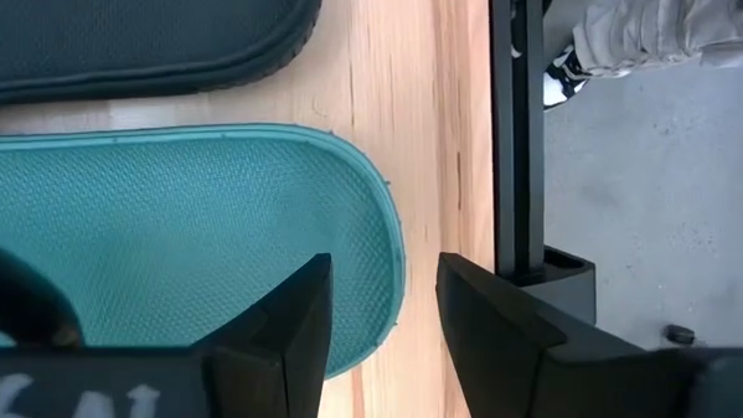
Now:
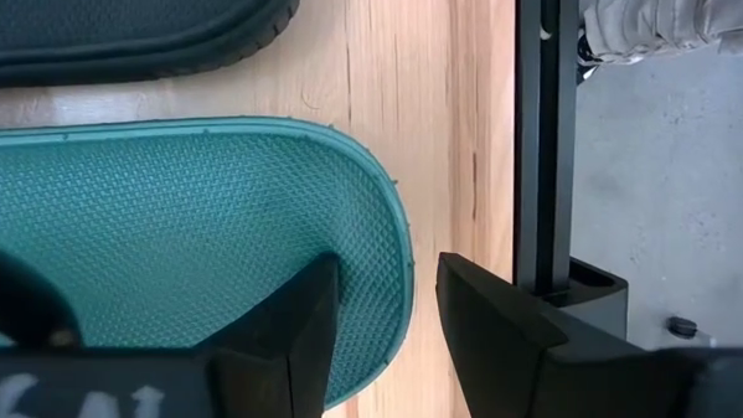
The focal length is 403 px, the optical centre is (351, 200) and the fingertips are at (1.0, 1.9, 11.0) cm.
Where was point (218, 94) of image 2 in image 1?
[245, 105]
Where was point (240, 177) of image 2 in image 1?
[252, 175]
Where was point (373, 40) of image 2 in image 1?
[372, 58]
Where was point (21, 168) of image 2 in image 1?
[73, 165]
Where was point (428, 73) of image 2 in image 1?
[418, 86]
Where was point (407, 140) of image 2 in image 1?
[400, 142]
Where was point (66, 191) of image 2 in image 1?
[107, 185]
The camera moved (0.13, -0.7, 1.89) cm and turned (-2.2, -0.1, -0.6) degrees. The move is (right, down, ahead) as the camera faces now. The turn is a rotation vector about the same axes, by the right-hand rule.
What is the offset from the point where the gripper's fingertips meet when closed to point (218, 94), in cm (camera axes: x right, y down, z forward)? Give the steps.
Match in image 1: (245, 105)
Lens distortion: small
Corrected for the turn = (245, 105) rotated by (2.2, 0.1, 0.6) degrees = (246, 87)
Disparity in x = 246 - 218 = 28 px
Pixels from centre = 246 - 351 = -105 px
Depth = (focal length × move right - pixels from centre × move ahead) / disparity = (403 × 0.13 - (-105) × 1.89) / 28 = (52.39 - (-198.45)) / 28 = 250.84 / 28 = 9.0 cm
Right of the camera = (x - centre x) × depth / focal length = (218 - 351) × 9.0 / 403 = -3.0 cm
Down from the camera = (y - centre y) × depth / focal length = (94 - 200) × 9.0 / 403 = -2.4 cm
Offset = (right, down, depth) - fingertips = (-3.0, -2.4, 9.0) - (1.0, 1.9, 11.0) = (-4.0, -4.3, -2.0) cm
If I closed now, would that point be between the fingertips? no
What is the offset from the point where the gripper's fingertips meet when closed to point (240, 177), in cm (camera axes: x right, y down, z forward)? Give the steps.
Match in image 1: (252, 175)
Lens distortion: small
Corrected for the turn = (252, 175) rotated by (2.2, 0.1, 0.6) degrees = (253, 158)
Disparity in y = 158 - 177 = -19 px
Pixels from centre = 158 - 200 = -42 px
Depth = (focal length × move down - pixels from centre × move ahead) / disparity = (403 × (-0.7) - (-42) × 1.89) / (-19) = (-282.1 - (-79.38)) / (-19) = -202.72 / (-19) = 10.7 cm
Right of the camera = (x - centre x) × depth / focal length = (240 - 351) × 10.7 / 403 = -2.9 cm
Down from the camera = (y - centre y) × depth / focal length = (177 - 200) × 10.7 / 403 = -0.6 cm
Offset = (right, down, depth) - fingertips = (-2.9, -0.6, 10.7) - (1.0, 1.9, 11.0) = (-3.9, -2.5, -0.3) cm
If I closed now, would that point be between the fingertips? no
